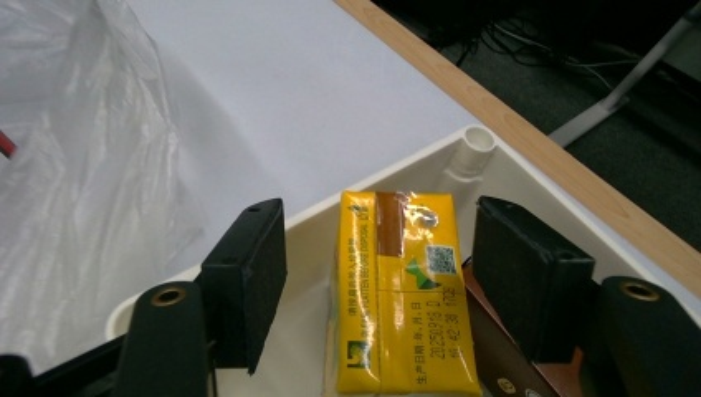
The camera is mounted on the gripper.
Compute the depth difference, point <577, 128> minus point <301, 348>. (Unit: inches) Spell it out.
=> Forty-three inches.
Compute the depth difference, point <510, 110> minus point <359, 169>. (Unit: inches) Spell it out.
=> Three inches.
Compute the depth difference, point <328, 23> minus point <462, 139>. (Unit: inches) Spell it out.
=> Seven inches.
